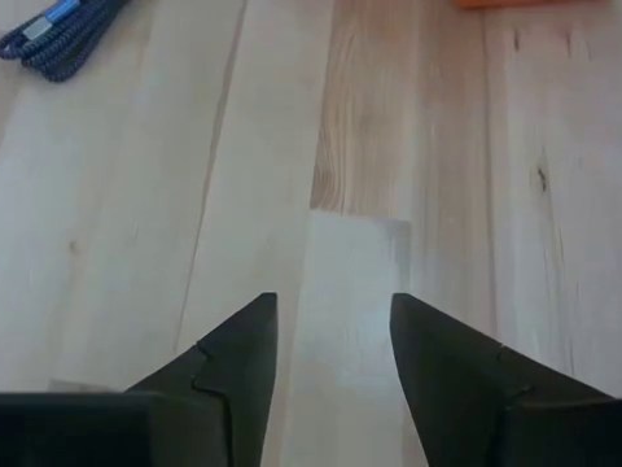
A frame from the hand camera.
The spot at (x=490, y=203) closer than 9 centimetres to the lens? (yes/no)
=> No
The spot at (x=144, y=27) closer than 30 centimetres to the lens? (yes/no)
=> Yes
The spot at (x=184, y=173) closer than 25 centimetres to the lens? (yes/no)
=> Yes
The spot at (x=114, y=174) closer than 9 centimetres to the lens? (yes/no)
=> No
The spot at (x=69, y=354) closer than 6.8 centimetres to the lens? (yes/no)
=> No
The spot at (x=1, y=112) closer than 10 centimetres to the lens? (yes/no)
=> No
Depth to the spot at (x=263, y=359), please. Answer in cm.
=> About 8.2 centimetres.
